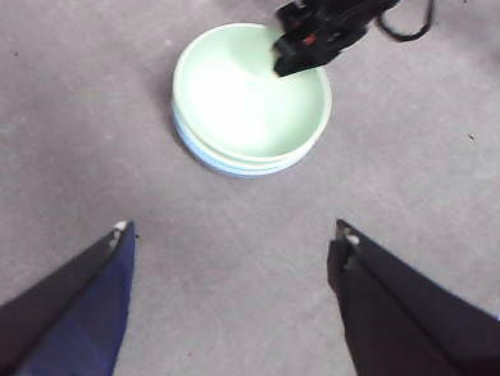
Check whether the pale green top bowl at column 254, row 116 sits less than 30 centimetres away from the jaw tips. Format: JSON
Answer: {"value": false}
